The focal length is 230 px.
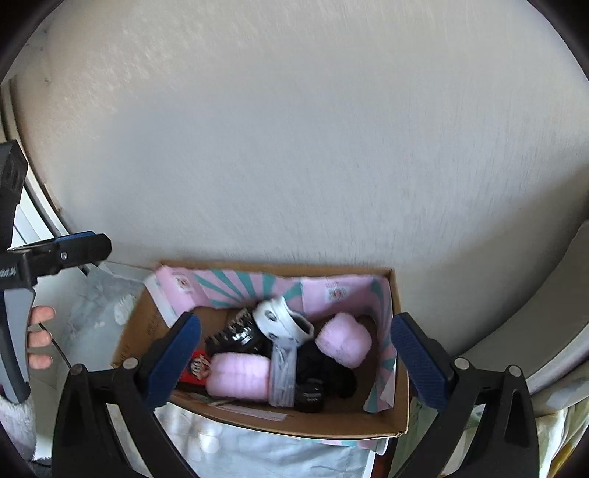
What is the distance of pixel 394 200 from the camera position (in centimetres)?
19.9

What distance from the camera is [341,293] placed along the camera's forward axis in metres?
0.254

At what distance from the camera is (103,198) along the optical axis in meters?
0.245

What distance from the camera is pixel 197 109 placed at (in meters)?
0.158

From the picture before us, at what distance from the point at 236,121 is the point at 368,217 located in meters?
0.155

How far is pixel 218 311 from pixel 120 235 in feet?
0.726

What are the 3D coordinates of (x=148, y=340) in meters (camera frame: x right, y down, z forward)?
(-0.190, 0.125, 0.234)

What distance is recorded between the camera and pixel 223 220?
0.247m

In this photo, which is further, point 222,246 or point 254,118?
point 222,246

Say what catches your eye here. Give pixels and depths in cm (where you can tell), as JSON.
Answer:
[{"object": "grey case", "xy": [281, 371], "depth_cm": 20.2}, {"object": "pale wall", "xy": [294, 146], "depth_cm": 17.8}, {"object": "cardboard box", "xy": [400, 392]}, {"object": "white sock", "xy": [281, 318], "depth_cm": 23.6}, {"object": "black jar", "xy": [309, 396], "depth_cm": 19.4}]

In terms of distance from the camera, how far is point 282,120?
16.3 centimetres

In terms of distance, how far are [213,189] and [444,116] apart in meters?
0.230

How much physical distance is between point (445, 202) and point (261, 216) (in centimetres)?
19.4

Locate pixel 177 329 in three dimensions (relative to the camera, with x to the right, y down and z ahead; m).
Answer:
(-0.050, 0.036, 0.084)

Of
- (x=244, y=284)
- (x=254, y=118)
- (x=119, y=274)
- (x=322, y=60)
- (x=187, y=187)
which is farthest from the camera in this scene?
(x=119, y=274)

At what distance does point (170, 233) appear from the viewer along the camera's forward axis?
27.8cm

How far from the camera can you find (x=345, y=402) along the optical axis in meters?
0.206

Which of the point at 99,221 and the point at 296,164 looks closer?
the point at 296,164
